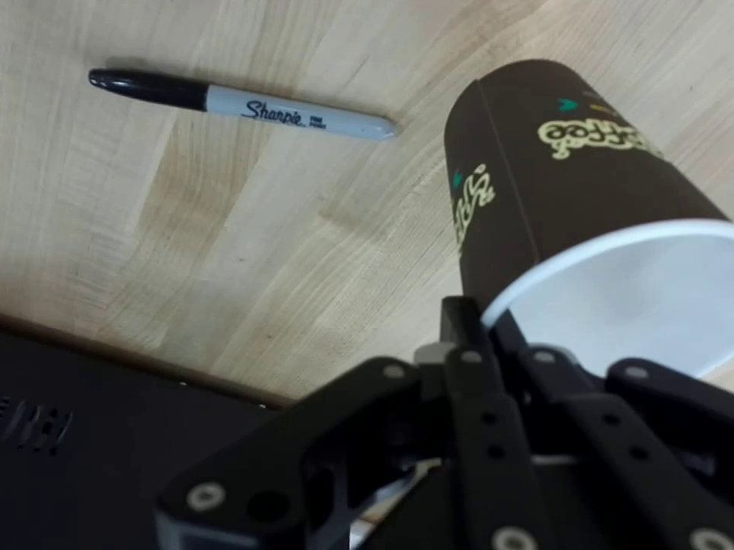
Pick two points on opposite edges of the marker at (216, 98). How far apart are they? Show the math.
Actual size ≈ 13.9 cm
Endpoints: (89, 77), (395, 129)
Apparent size = √((395 - 89)² + (129 - 77)²) = 310 px
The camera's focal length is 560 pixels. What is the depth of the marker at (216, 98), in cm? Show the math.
Depth = focal length × actual size / apparent size = 560 × 13.9 / 310 = 25.1 cm
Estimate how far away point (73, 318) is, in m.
0.400
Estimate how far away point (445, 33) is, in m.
0.237
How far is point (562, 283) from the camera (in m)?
0.208
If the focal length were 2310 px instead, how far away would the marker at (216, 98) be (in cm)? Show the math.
Depth = focal length × actual size / apparent size = 2310 × 13.9 / 310 = 103.6 cm
